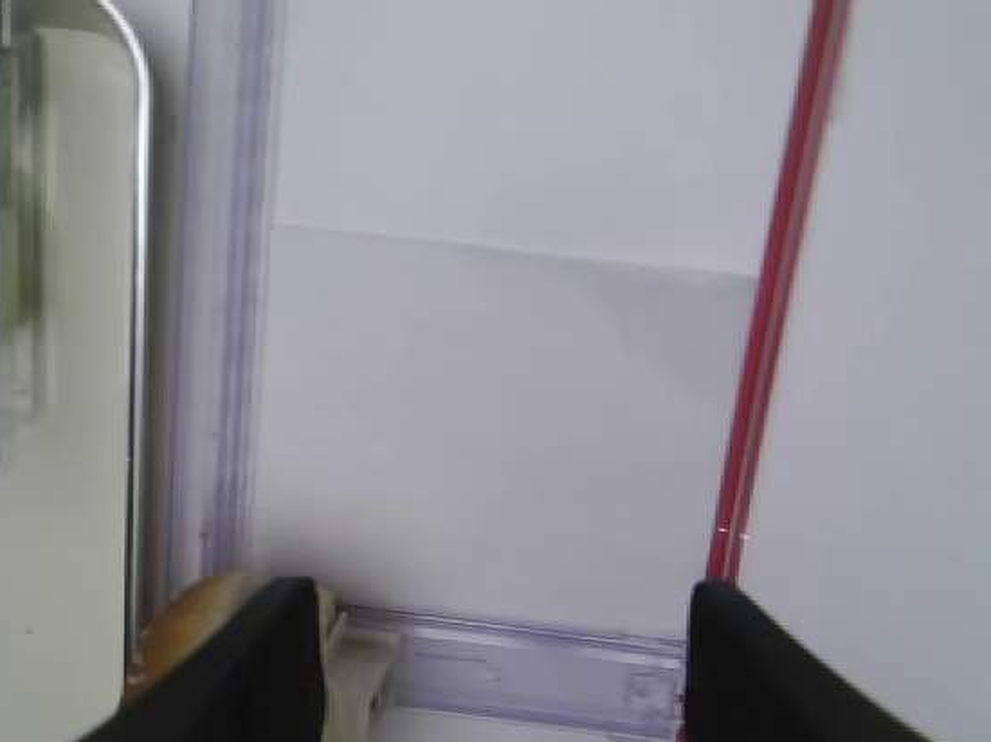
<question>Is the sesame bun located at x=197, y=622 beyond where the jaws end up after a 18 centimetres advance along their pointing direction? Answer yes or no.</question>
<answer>No.</answer>
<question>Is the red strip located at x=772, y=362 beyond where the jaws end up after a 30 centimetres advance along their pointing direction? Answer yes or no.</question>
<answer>No.</answer>
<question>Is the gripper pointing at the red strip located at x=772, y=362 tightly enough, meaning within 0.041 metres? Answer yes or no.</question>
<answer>No.</answer>
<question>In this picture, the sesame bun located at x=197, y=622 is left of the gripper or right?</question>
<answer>Left.</answer>
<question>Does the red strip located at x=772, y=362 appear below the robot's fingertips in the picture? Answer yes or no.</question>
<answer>No.</answer>
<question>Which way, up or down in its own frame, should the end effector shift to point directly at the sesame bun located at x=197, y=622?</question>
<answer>Down.</answer>
